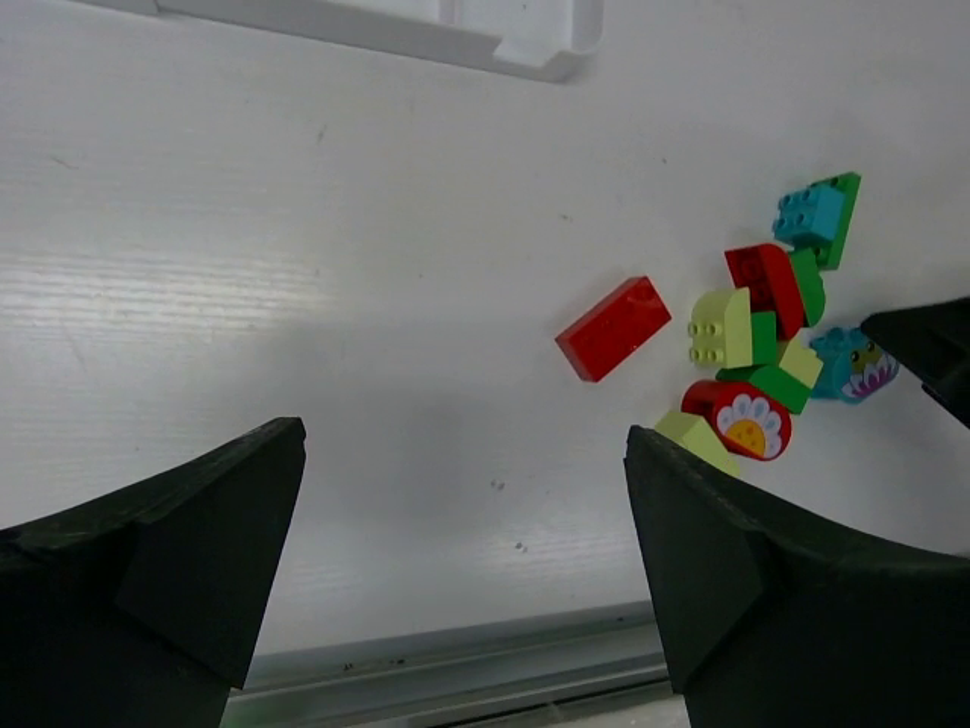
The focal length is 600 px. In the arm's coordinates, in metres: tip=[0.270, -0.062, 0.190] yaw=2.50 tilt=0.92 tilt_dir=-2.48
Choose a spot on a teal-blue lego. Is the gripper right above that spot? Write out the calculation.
Teal-blue lego: pixel (810, 213)
Going straight down, the gripper lands at: (365, 397)
Offset right in the image ≈ 0.272 m
Offset up in the image ≈ 0.115 m
Image right, in the arm's axes = (cos(yaw), sin(yaw)) = (cos(2.50), sin(2.50)) = (-0.801, 0.598)
Image up, in the arm's axes = (-sin(yaw), cos(yaw)) = (-0.598, -0.801)
Move = offset right · image right + offset up · image up = 0.272 · (-0.801, 0.598) + 0.115 · (-0.598, -0.801) = (-0.287, 0.071) m
New position = tip + move = (0.270, -0.062) + (-0.287, 0.071) = (-0.017, 0.009) m
Distance to move = √((-0.287)² + 0.071²) = 0.296 m
Lined up (within 0.02 m)? 0.296 ≥ 0.02, so no
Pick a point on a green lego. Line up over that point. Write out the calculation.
Green lego: pixel (773, 379)
Going straight down, the gripper lands at: (365, 397)
Offset right in the image ≈ 0.244 m
Offset up in the image ≈ 0.010 m
Image right, in the arm's axes = (cos(yaw), sin(yaw)) = (cos(2.50), sin(2.50)) = (-0.801, 0.598)
Image up, in the arm's axes = (-sin(yaw), cos(yaw)) = (-0.598, -0.801)
Move = offset right · image right + offset up · image up = 0.244 · (-0.801, 0.598) + 0.010 · (-0.598, -0.801) = (-0.201, 0.138) m
New position = tip + move = (0.270, -0.062) + (-0.201, 0.138) = (0.069, 0.076) m
Distance to move = √((-0.201)² + 0.138²) = 0.244 m
Already lined up (within 0.02 m)? 0.244 ≥ 0.02, so no
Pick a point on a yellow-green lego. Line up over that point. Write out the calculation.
Yellow-green lego: pixel (719, 326)
Going straight down, the gripper lands at: (365, 397)
Offset right in the image ≈ 0.204 m
Offset up in the image ≈ 0.041 m
Image right, in the arm's axes = (cos(yaw), sin(yaw)) = (cos(2.50), sin(2.50)) = (-0.801, 0.598)
Image up, in the arm's axes = (-sin(yaw), cos(yaw)) = (-0.598, -0.801)
Move = offset right · image right + offset up · image up = 0.204 · (-0.801, 0.598) + 0.041 · (-0.598, -0.801) = (-0.188, 0.089) m
New position = tip + move = (0.270, -0.062) + (-0.188, 0.089) = (0.082, 0.027) m
Distance to move = √((-0.188)² + 0.089²) = 0.208 m
Already lined up (within 0.02 m)? 0.208 ≥ 0.02, so no
